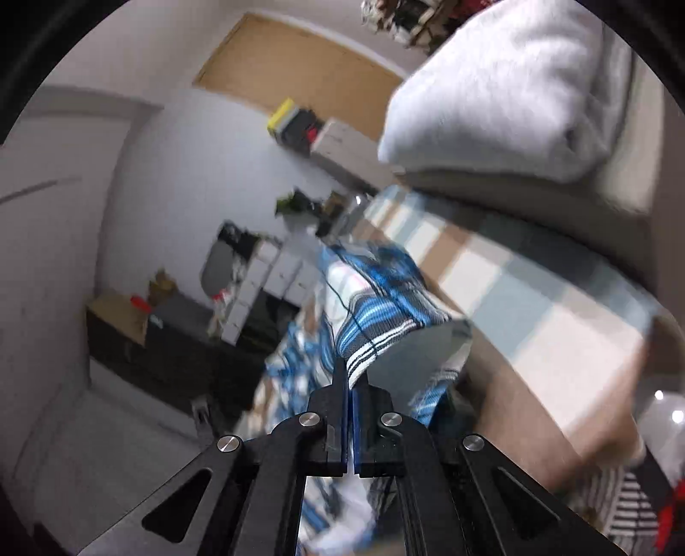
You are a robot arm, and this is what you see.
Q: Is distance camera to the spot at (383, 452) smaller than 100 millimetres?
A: yes
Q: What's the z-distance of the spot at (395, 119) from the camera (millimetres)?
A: Maybe 192 millimetres.
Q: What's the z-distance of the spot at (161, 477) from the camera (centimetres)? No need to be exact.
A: That's 208 centimetres.
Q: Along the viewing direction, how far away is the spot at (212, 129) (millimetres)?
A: I'd say 1617 millimetres.
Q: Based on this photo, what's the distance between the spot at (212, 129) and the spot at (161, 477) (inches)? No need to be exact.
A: About 155 inches, straight-line.
